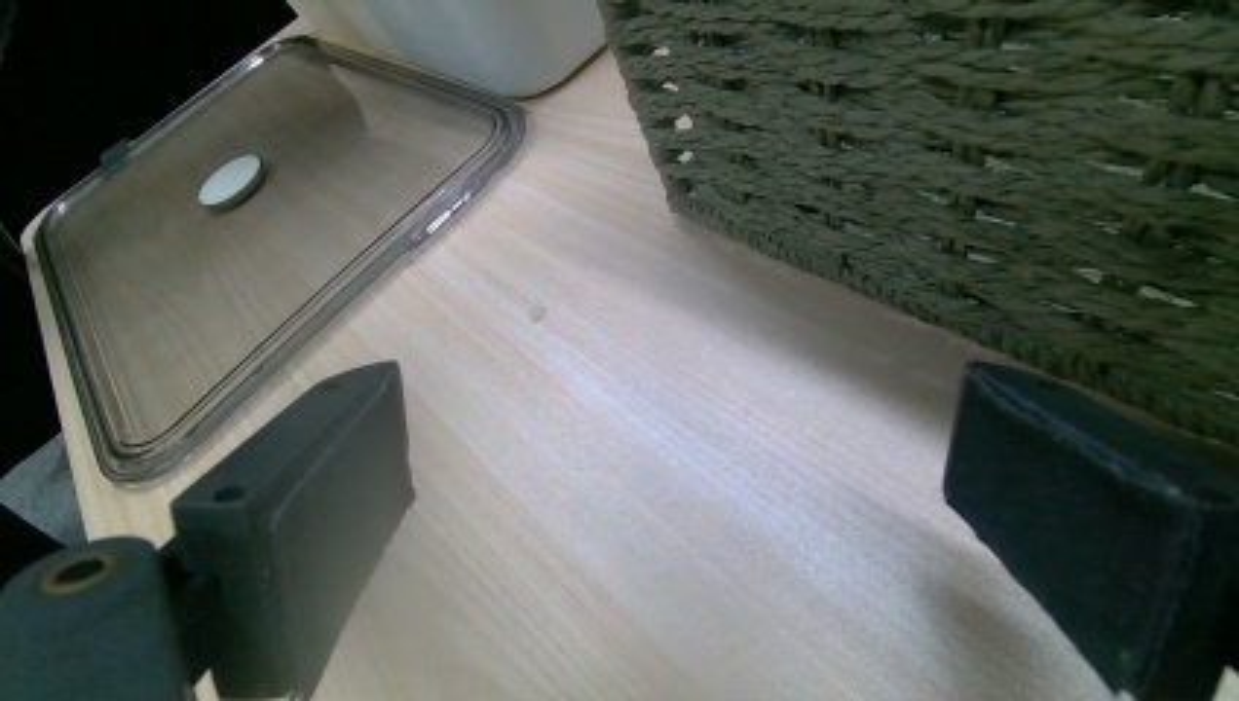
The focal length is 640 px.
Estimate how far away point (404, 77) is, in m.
0.321
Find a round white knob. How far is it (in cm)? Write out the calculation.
Pixel: (232, 182)
Edges: (203, 203), (264, 162)
Apparent span = √((264 − 203)² + (203 − 162)²) = 73 px
Physical span ≈ 3.6 cm
Depth = focal length × physical span / apparent span = 640 × 3.6 / 73 = 31.6 cm
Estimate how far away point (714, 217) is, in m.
0.181
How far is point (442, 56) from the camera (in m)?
0.286
